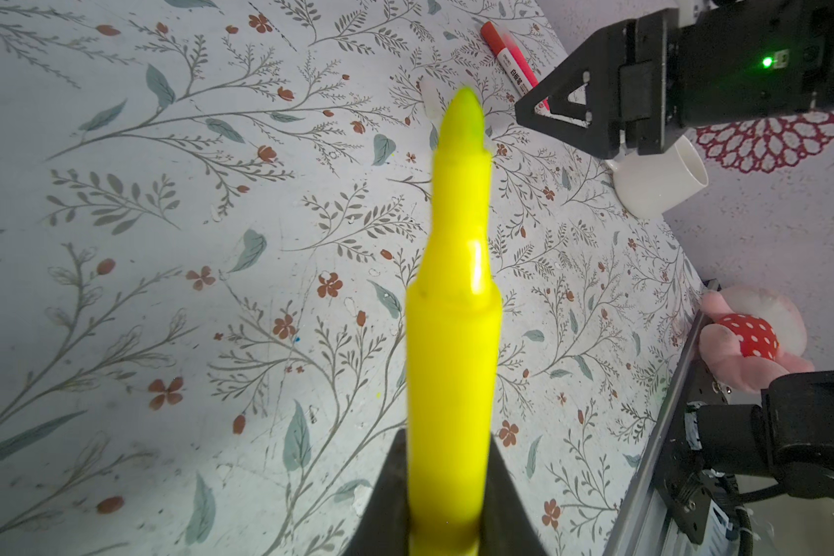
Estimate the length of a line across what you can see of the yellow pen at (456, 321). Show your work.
Real size ≈ 1.5 cm
Edges: (406, 321), (501, 321)
Size in pixels = 501 - 406 = 95 px
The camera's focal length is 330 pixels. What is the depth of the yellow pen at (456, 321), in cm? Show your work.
Depth = focal length * real size / size in pixels = 330 * 1.5 / 95 = 5.2 cm
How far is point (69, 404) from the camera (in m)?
0.142
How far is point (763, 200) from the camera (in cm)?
50.5
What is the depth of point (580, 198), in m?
0.429
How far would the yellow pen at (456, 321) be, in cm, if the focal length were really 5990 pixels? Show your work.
Depth = focal length * real size / size in pixels = 5990 * 1.5 / 95 = 94.6 cm
